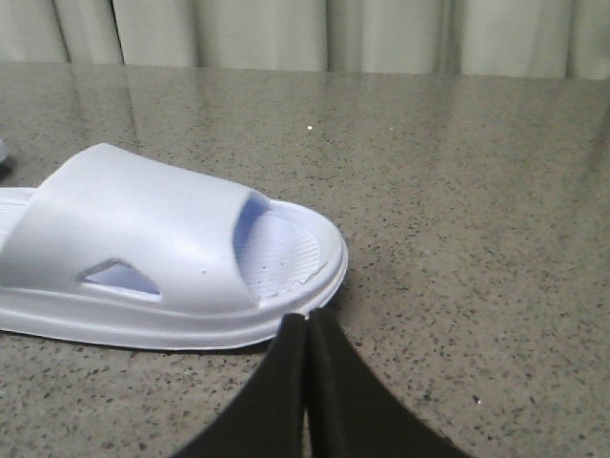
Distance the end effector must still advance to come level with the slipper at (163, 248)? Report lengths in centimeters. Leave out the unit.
6.6
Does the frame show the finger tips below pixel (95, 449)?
no
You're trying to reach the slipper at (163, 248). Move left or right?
left
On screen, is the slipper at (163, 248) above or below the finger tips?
above
